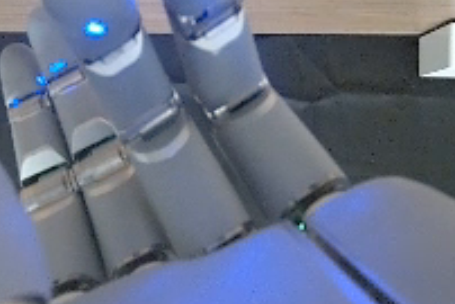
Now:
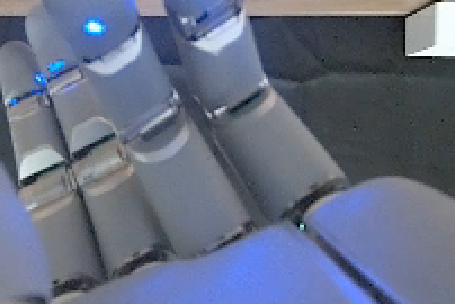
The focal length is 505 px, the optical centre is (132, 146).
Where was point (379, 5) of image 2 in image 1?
[392, 25]
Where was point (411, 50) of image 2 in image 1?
[425, 71]
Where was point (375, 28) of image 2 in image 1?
[387, 48]
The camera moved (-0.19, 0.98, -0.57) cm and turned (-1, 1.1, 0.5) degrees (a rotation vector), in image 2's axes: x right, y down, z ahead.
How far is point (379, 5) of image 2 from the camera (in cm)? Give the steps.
Same point in image 1: (392, 25)
Lens distortion: small, but non-square pixels can throw off triangulation
Depth by eye ≈ 53.7 cm
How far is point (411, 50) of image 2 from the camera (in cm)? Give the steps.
Same point in image 1: (425, 71)
Lens distortion: small, but non-square pixels can throw off triangulation
Depth by eye ≈ 57.1 cm
